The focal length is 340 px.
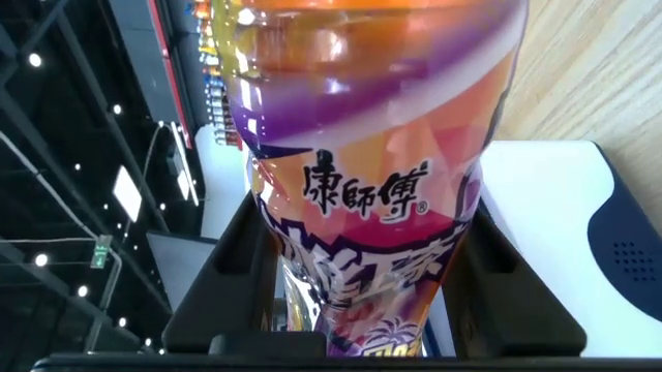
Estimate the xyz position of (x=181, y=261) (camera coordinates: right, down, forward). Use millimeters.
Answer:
(-336, 174, 761)

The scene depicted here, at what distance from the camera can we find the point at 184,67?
6.290ft

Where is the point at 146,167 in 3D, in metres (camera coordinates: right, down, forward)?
(-2.112, -0.190, 3.872)

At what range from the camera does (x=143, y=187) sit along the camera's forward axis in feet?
12.666

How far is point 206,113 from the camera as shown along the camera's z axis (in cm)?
211.3

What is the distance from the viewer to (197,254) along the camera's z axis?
2.473 feet

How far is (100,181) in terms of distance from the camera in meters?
3.335

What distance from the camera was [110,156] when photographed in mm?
3401

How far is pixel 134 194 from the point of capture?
12.316ft

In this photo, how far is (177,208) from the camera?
14.556 ft

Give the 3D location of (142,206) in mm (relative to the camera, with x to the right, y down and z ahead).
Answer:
(-2160, 249, 3870)

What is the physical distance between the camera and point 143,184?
3852mm
